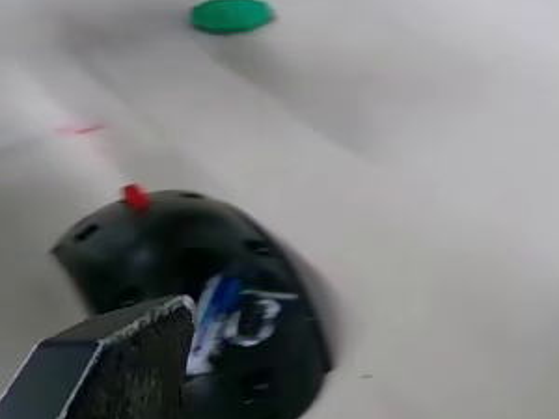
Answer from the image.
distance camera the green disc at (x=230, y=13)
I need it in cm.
45.4
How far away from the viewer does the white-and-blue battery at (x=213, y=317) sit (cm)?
20.3
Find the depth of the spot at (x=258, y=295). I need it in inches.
8.2
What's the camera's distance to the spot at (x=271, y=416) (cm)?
19.5
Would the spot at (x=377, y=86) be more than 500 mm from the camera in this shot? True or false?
false
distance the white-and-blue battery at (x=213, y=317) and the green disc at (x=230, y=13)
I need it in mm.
291
